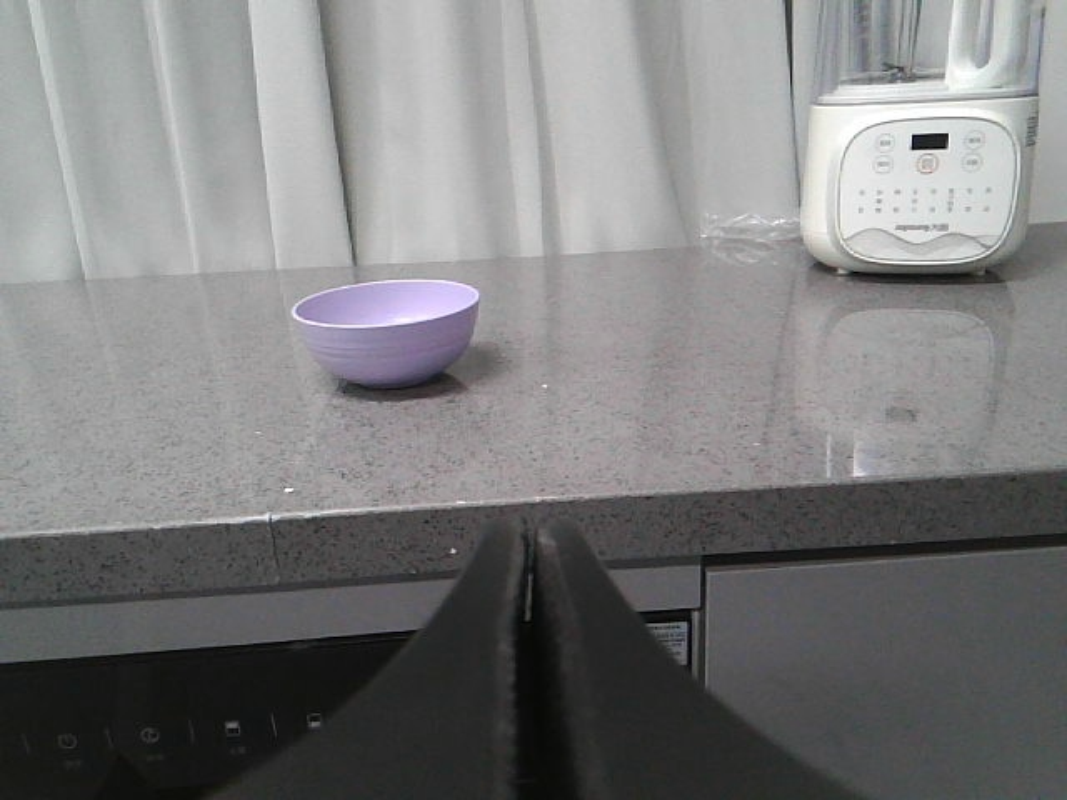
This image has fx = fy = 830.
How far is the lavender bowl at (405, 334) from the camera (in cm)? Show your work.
Real span ≈ 11.4 cm
Endpoints: (302, 334), (470, 334)
Span in pixels = 470 − 302 = 168 px
Distance from the camera = focal length × real span ÷ span in pixels = 830 × 11.4 ÷ 168 = 56.3 cm
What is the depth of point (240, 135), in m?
0.98
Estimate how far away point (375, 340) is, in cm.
53.9
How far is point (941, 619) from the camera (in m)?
0.47
